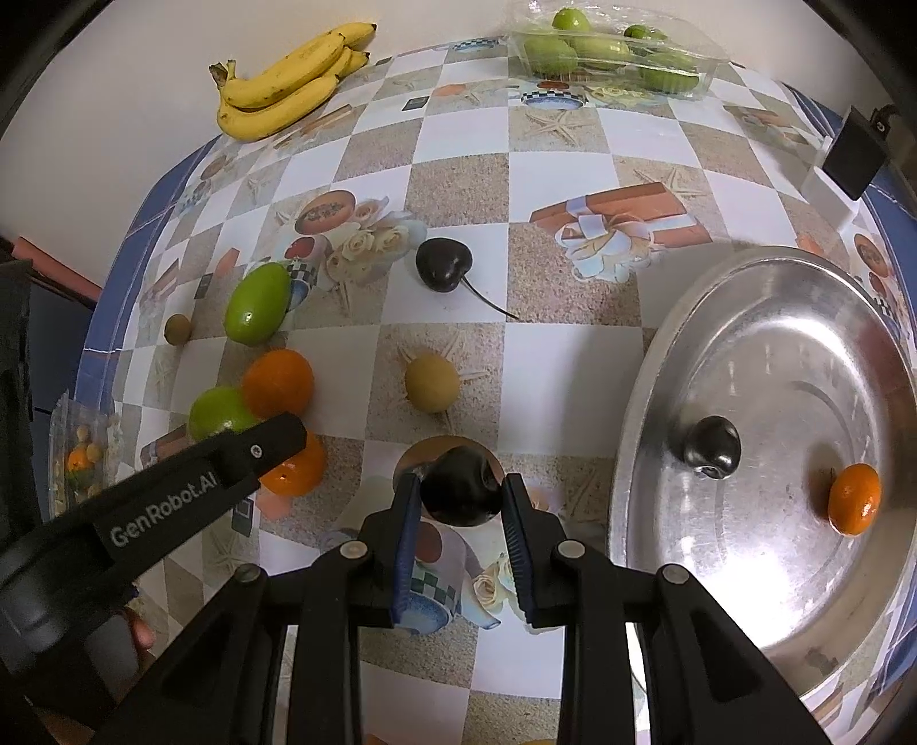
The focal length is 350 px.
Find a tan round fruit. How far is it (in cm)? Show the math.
Position in the image: (430, 382)
Edge pixels: (430, 350), (435, 414)
Size in the image = sqrt((435 - 430)^2 + (414 - 350)^2) = 64 px
Actual size: about 2.8 cm
Depth = focal length * actual size / size in the image = 350 * 2.8 / 64 = 15.3 cm
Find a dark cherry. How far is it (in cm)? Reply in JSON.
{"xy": [461, 486], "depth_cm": 11.3}
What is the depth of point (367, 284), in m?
0.193
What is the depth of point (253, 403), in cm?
16.2
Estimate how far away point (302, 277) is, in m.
0.209
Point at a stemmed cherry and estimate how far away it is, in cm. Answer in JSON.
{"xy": [441, 264], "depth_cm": 16.2}
